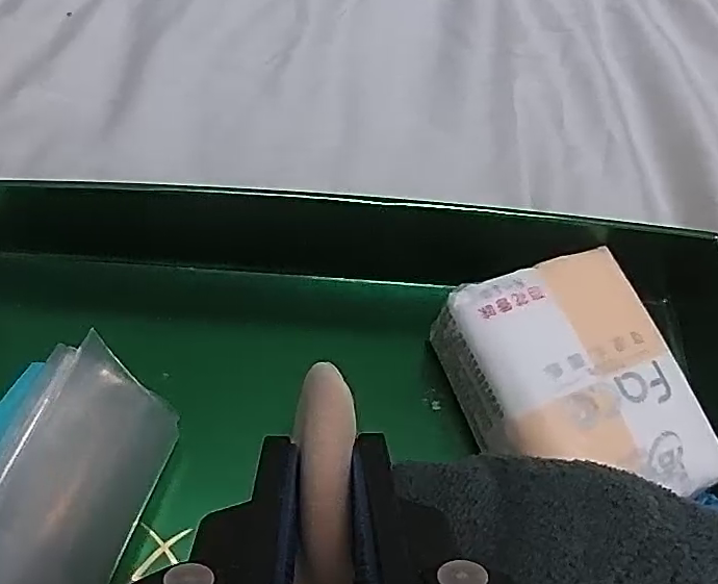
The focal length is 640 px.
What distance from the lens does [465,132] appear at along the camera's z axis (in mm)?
189

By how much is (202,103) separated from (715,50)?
207 mm

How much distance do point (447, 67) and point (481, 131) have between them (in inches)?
1.23

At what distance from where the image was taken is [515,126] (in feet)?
0.63

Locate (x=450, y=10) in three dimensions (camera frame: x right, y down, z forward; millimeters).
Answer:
(35, -103, 225)

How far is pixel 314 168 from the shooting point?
179 millimetres

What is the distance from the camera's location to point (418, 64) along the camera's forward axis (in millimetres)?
205

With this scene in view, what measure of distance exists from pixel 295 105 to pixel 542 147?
0.249 feet

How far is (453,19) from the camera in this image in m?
0.22

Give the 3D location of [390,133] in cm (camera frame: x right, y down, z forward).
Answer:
(0.9, -4.6, 18.7)

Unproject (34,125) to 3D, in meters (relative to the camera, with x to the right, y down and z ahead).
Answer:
(-0.107, -0.055, 0.193)

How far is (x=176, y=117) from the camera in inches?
7.48

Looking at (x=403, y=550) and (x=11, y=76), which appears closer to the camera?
(x=403, y=550)

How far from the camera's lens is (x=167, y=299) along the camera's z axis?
175mm

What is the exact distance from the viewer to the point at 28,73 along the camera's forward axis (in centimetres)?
20.8

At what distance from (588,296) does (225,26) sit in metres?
0.15

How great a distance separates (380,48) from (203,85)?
6.0 centimetres

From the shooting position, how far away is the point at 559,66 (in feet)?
0.69

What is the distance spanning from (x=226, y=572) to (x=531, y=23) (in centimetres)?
21.5
